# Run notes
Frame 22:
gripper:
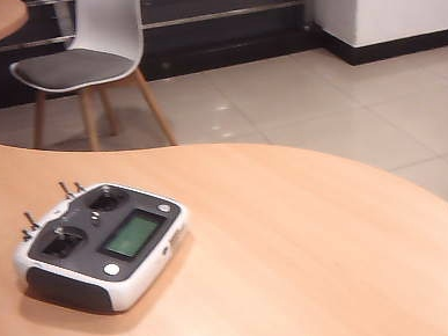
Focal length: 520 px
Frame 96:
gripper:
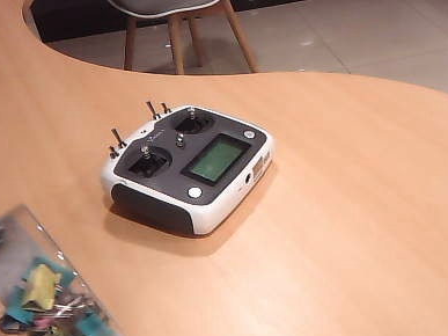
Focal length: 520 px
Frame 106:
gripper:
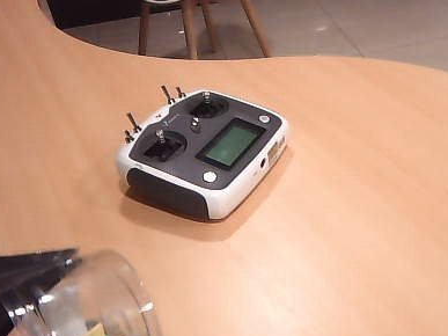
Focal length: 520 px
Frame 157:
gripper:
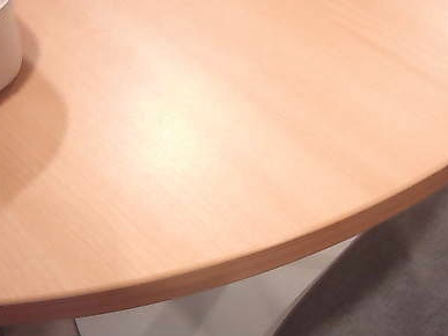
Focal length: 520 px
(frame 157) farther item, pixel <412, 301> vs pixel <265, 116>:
Pixel <412, 301>.
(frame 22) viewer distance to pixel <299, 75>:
3.42 m.
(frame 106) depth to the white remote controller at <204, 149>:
0.59 m.
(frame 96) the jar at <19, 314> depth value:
0.28 m.
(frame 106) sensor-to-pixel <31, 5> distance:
1.18 m.
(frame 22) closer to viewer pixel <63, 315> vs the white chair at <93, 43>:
Pixel <63, 315>.
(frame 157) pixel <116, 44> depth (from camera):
0.30 m.
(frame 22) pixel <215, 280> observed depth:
0.61 m.
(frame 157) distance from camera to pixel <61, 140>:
0.26 m.
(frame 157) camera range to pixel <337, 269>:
0.50 m.
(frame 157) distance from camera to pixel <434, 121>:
0.25 m.
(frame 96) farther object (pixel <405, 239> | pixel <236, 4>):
Pixel <236, 4>.
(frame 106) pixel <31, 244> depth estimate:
0.58 m.
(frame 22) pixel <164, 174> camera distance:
0.83 m.
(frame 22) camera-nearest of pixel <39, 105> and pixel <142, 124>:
Pixel <39, 105>.
